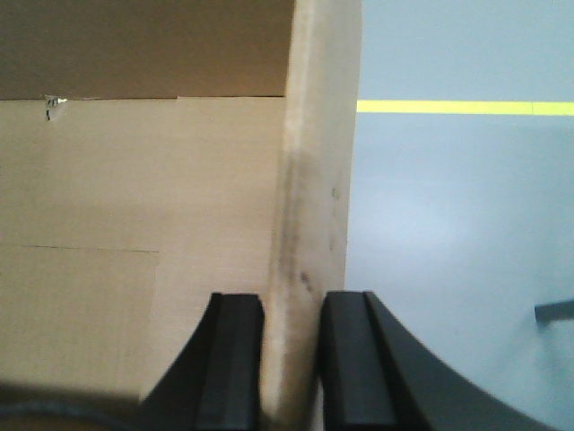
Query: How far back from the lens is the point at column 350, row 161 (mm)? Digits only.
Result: 189
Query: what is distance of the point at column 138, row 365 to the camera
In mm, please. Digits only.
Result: 316
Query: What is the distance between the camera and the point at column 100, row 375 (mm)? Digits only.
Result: 318
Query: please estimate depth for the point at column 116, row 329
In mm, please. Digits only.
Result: 324
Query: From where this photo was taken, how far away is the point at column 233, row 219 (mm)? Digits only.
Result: 329
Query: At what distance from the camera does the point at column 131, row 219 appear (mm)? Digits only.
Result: 343
